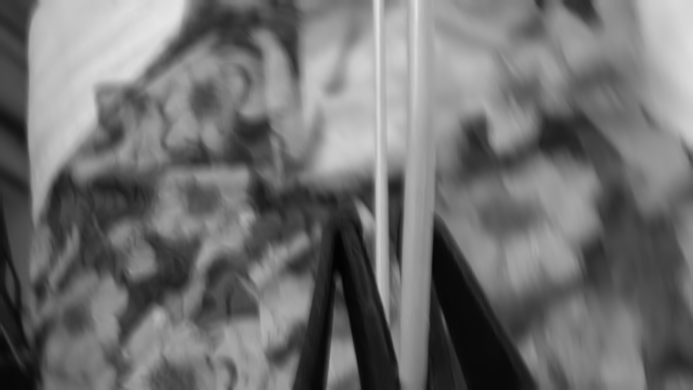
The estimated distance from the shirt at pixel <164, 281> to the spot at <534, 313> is 28 centimeters.
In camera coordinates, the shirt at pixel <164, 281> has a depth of 44 centimeters.
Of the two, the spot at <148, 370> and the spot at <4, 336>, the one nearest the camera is the spot at <148, 370>.
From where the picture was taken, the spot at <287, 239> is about 39 centimeters away.
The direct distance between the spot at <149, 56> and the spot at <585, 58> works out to 48 centimeters.
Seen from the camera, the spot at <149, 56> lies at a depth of 66 centimeters.
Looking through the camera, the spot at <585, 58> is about 34 centimeters away.
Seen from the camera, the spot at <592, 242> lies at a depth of 30 centimeters.
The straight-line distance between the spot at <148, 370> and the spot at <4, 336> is 25 centimeters.
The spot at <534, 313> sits 29 centimeters from the camera.
